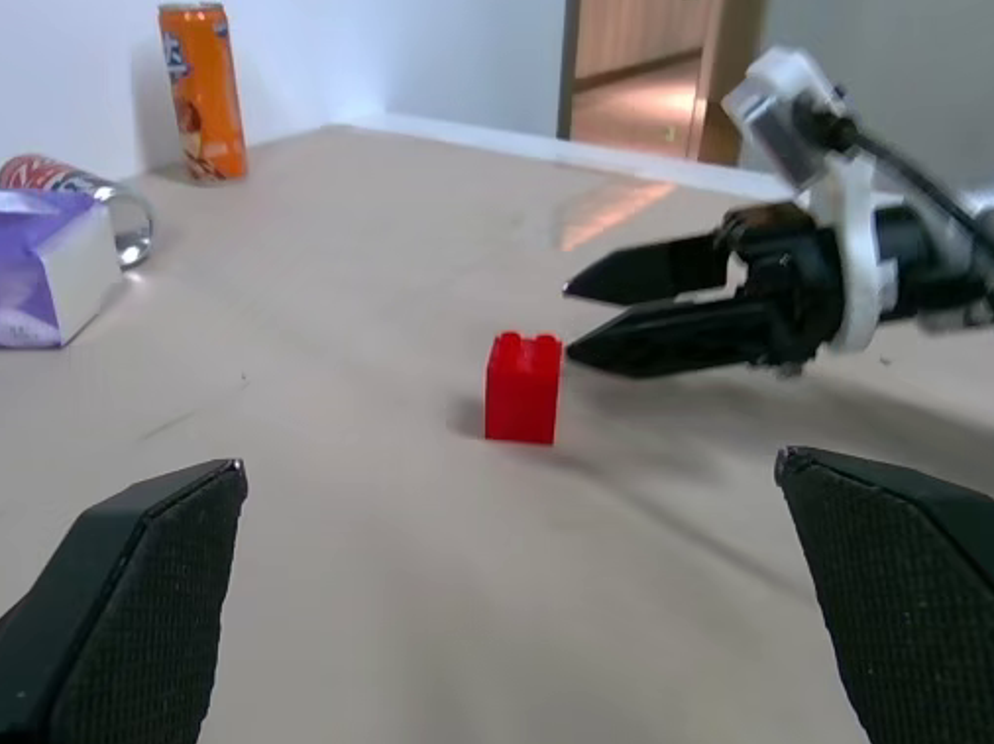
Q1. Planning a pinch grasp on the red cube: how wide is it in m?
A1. Roughly 0.031 m.

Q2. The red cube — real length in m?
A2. Roughly 0.046 m.

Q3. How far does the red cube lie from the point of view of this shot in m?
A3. Roughly 0.317 m.

